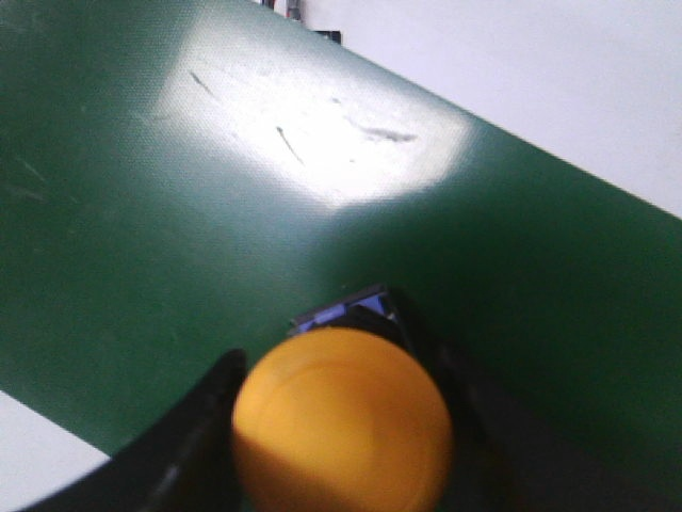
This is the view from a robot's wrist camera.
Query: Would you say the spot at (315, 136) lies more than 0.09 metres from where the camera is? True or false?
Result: true
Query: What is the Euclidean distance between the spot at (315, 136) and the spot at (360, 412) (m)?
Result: 0.103
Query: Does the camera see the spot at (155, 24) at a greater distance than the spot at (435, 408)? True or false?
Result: true
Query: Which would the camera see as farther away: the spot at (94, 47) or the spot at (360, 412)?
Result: spot at (94, 47)
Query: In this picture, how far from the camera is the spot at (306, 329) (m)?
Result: 0.146
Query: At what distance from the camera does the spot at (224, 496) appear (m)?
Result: 0.066
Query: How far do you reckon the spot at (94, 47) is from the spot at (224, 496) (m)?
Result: 0.152
